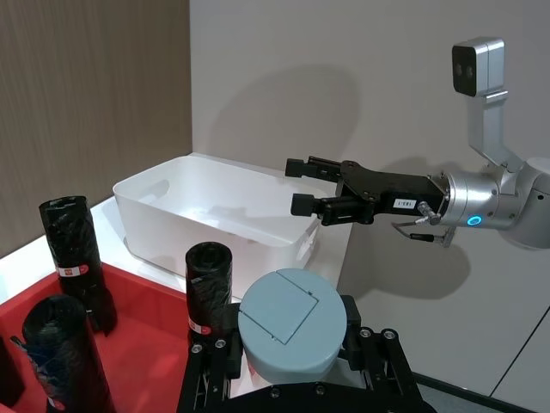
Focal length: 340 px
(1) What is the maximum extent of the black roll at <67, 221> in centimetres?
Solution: Around 15.4cm.
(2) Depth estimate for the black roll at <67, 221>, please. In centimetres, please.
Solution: Around 34.3cm.
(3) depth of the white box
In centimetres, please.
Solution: Around 66.8cm.
